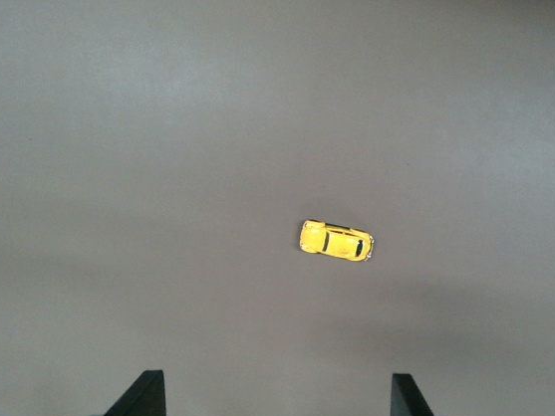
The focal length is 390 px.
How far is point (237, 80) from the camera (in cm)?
55.0
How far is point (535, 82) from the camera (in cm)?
54.8
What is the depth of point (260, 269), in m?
0.605
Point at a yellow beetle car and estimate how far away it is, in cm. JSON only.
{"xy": [321, 238], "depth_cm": 56.1}
